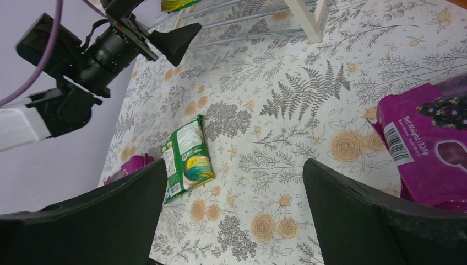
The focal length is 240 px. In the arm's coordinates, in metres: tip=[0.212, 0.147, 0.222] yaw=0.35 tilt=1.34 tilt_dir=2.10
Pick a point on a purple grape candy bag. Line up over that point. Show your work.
Purple grape candy bag: pixel (421, 125)
Where the gripper would land: (338, 201)
Error right in the image: about 0.103 m
Error up in the image: about 0.052 m
Image right, in the arm's axes = (cos(yaw), sin(yaw)) = (cos(0.35), sin(0.35)) = (0.939, 0.343)
Image up, in the arm's axes = (-sin(yaw), cos(yaw)) = (-0.343, 0.939)
Move = error right * image right + error up * image up = 0.103 * (0.939, 0.343) + 0.052 * (-0.343, 0.939) = (0.079, 0.084) m
Target = tip + move = (0.212, 0.147) + (0.079, 0.084) = (0.291, 0.231) m
Distance to move = sqrt(0.079^2 + 0.084^2) = 0.115 m
Lined up to begin with (within 0.02 m)? 0.115 >= 0.02, so no
